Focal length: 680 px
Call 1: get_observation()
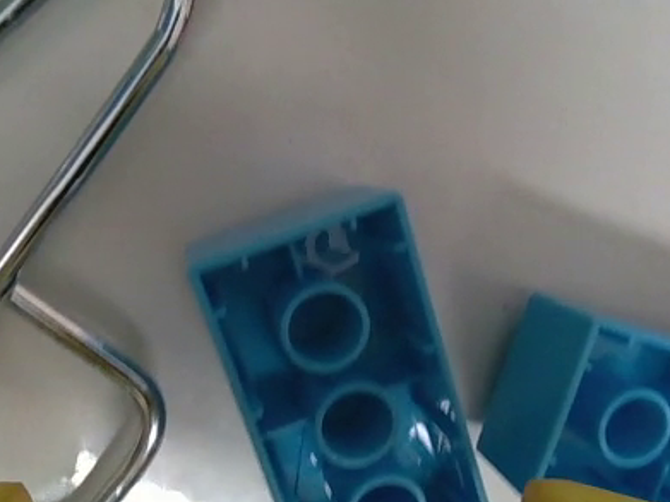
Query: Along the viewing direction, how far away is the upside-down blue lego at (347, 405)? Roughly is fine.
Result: 104 millimetres
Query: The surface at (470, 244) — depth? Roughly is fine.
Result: 125 millimetres
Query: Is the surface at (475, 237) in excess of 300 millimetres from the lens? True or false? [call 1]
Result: False
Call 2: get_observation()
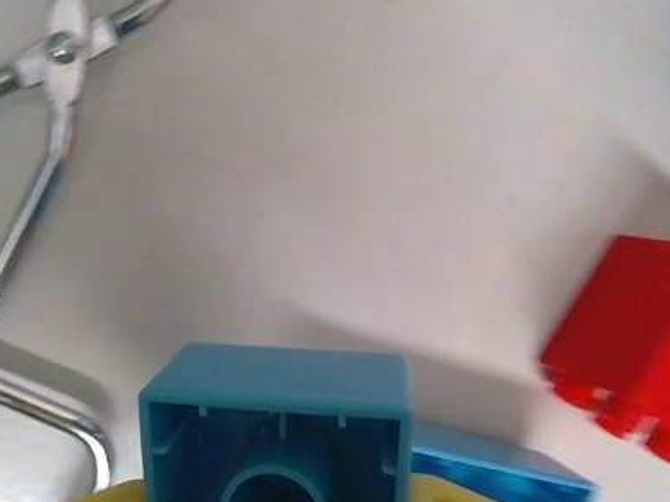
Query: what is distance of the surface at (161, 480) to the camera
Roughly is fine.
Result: 78 millimetres
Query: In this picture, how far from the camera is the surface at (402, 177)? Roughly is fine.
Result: 154 millimetres
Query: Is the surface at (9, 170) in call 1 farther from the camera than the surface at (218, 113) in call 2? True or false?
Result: False
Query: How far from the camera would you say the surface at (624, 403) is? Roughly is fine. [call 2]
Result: 150 millimetres
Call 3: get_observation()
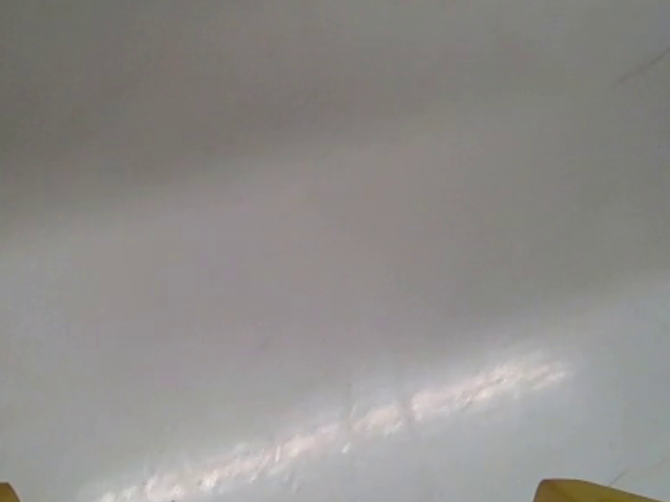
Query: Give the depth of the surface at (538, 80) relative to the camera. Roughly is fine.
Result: 219 millimetres
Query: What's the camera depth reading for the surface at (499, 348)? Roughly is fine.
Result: 227 millimetres
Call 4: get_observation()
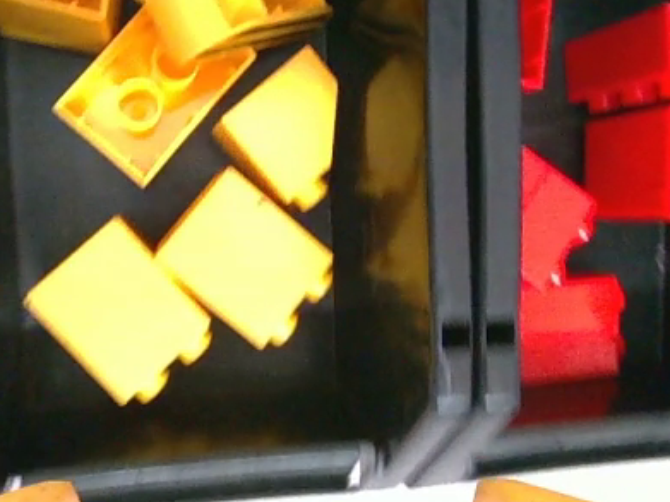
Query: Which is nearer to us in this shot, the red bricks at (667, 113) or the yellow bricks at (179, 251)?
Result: The yellow bricks
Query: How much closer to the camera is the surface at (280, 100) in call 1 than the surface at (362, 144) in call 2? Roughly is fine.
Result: 37 millimetres
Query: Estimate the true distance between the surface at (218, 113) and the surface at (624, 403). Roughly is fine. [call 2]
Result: 106 millimetres
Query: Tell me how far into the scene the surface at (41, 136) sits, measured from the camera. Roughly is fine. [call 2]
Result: 125 millimetres
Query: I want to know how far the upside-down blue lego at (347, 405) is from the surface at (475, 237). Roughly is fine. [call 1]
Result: 41 millimetres
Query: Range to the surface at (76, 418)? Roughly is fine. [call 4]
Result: 196 millimetres
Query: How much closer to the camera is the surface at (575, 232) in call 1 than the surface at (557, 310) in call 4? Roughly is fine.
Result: 94 millimetres
